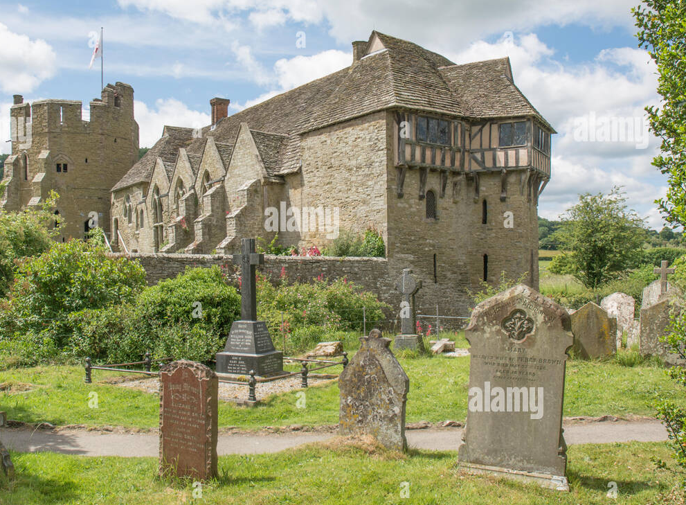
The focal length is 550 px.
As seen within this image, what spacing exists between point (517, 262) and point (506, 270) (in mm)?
614

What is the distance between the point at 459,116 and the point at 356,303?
10155 millimetres

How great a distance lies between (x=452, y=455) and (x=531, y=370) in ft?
6.31

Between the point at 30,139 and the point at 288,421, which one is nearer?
the point at 288,421

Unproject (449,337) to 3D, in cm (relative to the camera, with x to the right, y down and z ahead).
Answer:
(386, 310, 2032)

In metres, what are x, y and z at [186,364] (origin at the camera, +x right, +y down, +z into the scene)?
(-1.97, 1.40, 6.76)

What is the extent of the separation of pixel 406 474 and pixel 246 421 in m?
4.23

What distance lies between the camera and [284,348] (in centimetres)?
1654

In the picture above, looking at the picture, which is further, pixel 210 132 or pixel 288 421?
pixel 210 132

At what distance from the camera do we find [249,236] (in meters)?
26.7

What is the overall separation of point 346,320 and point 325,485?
13109mm

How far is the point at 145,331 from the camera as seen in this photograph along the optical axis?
14.4m

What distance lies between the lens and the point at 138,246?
40441 millimetres

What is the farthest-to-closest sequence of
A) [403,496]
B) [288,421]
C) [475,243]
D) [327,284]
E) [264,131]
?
[264,131] > [475,243] > [327,284] > [288,421] > [403,496]

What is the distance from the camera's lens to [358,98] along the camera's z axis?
81.7 ft

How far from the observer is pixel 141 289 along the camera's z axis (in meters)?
16.4

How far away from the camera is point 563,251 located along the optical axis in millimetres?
40528

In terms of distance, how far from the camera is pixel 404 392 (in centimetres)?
770

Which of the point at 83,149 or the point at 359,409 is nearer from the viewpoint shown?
the point at 359,409

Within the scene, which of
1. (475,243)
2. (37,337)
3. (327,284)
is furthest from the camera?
(475,243)

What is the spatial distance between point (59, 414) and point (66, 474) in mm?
3497

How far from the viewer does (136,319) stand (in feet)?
47.8

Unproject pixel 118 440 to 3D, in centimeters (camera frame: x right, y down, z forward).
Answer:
(-363, 303, 861)
